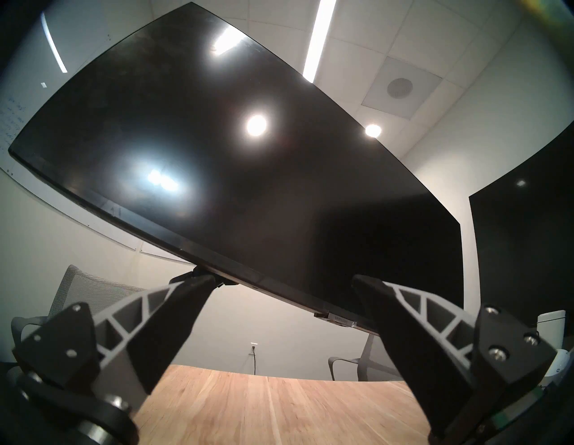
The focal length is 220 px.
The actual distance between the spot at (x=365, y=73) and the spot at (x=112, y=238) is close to 281.0 cm.
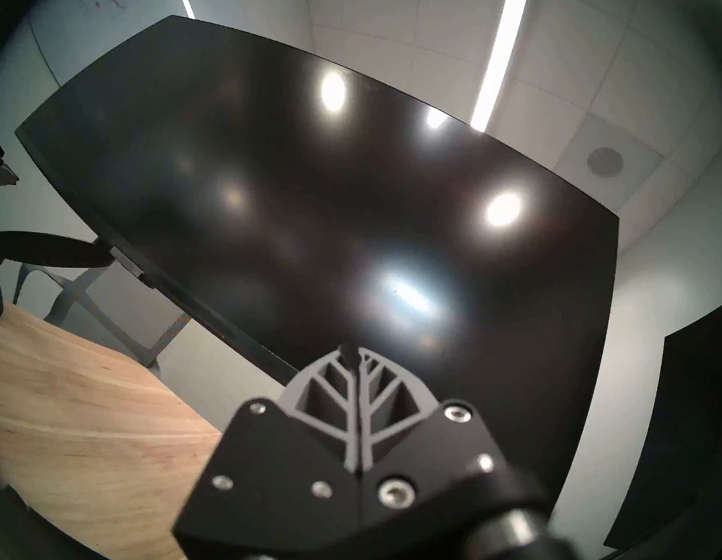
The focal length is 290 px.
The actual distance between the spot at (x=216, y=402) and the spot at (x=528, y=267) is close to 280.7 cm.
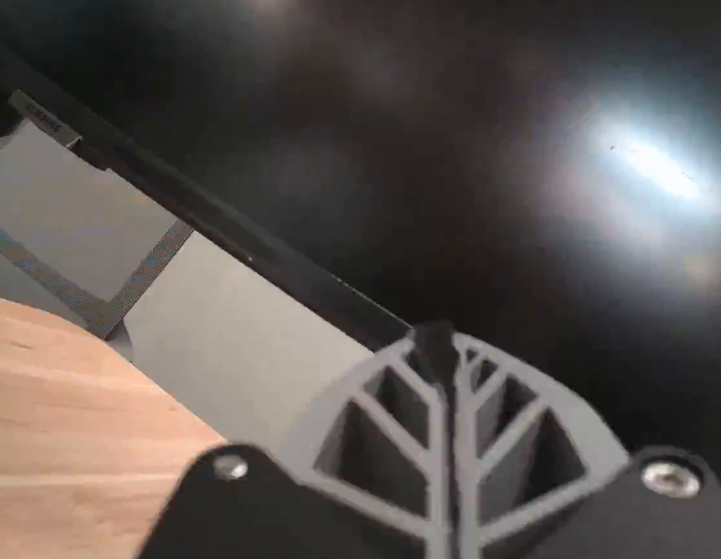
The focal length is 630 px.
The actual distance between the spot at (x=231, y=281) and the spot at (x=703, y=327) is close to 290.2 cm.
